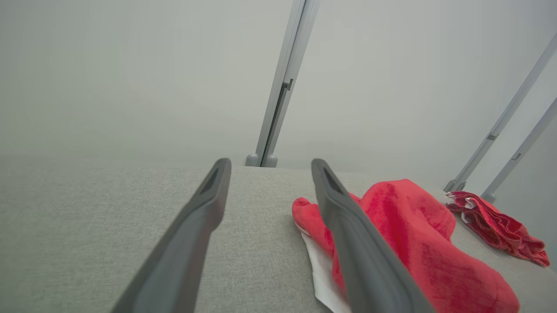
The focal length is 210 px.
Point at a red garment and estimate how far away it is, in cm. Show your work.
Location: (501, 231)
Endpoints: (489, 244), (507, 215)
Span in pixels = √((507 − 489)² + (244 − 215)²) = 34 px
Physical span ≈ 6.0 cm
Depth = focal length × physical span ÷ span in pixels = 210 × 6.0 ÷ 34 = 37.1 cm
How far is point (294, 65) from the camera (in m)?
0.603
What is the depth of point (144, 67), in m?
0.507
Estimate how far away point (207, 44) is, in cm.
51.9
